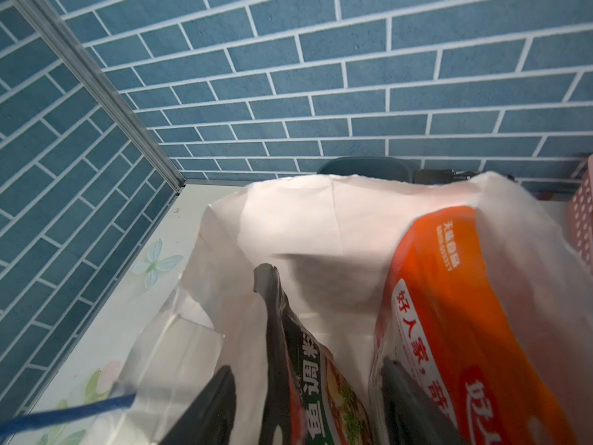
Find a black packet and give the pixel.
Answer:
(281, 347)

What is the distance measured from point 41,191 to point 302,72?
504 mm

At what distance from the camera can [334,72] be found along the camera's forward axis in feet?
1.248

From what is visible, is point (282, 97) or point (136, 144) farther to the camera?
point (136, 144)

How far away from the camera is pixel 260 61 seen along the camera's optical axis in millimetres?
401

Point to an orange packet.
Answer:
(474,308)

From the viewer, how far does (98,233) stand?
0.553 meters

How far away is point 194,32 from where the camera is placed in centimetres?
39.8

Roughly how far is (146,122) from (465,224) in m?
0.672

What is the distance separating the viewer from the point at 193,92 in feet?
1.596

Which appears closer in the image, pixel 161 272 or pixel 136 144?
pixel 161 272

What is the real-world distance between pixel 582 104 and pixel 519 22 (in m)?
0.136

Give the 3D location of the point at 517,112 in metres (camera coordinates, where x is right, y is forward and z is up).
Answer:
(0.303, 0.340, 0.140)

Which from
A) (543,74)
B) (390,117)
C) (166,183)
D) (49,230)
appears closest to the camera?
(543,74)

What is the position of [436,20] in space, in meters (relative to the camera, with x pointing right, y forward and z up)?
(0.166, 0.299, 0.223)

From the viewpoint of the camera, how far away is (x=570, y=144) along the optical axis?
13.61 inches

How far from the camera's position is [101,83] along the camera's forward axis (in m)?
0.522

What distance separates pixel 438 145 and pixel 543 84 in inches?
5.29

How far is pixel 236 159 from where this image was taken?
23.23 inches
